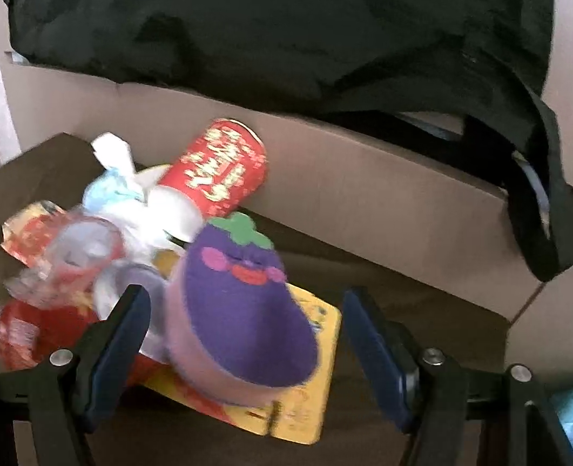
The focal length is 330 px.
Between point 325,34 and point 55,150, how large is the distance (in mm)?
378

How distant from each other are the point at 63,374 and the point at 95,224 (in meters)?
0.14

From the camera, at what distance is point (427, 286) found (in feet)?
0.80

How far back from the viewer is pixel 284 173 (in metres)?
0.26

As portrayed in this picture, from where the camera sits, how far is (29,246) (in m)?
0.22

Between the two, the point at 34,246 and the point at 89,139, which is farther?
the point at 89,139

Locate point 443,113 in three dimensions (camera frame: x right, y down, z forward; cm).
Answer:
(9.4, -6.6, 16.9)

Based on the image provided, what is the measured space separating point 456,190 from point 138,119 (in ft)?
1.00

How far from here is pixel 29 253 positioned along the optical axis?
21.5 cm

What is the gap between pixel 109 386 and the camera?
7.0 centimetres

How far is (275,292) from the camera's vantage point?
0.17 meters

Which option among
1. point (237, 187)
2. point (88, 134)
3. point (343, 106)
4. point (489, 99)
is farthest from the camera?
point (88, 134)

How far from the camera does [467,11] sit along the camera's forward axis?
12.2 centimetres

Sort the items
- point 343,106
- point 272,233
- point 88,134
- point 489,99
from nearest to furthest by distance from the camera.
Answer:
point 489,99
point 343,106
point 272,233
point 88,134

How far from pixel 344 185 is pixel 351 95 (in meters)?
0.07

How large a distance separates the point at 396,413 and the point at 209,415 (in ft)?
0.42

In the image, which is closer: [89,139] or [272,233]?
[272,233]

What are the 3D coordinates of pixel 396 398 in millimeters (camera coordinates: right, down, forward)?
(28, 41, 72)

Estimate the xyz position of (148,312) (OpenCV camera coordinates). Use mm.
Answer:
(-47, 29, 106)

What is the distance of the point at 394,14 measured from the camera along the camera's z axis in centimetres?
14.4

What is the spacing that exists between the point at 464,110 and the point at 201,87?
19.7 cm

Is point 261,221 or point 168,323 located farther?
point 261,221

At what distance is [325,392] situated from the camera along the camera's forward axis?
0.556ft
